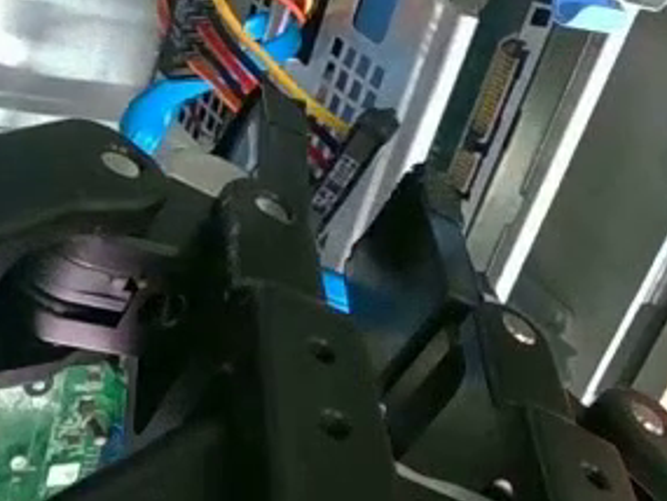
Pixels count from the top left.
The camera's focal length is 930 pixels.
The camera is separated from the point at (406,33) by 22 cm.
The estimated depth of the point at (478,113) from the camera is 21 cm.
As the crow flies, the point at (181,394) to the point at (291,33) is 15 cm.
